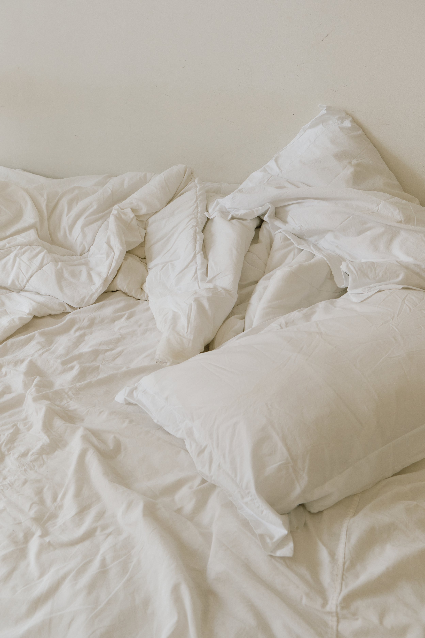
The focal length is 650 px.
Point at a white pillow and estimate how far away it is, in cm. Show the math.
Position in the image: (315, 167)
Edge pixels: (210, 207), (376, 150)
Span in the image = sqrt((376 - 210)^2 + (207 - 150)^2) = 176 px
Real span: about 45.0 cm
Distance from the camera = focal length * real span / span in the image = 650 * 45.0 / 176 = 166.2 cm
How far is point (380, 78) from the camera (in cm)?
163.0
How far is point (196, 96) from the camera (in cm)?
185.9
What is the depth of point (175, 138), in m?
1.953
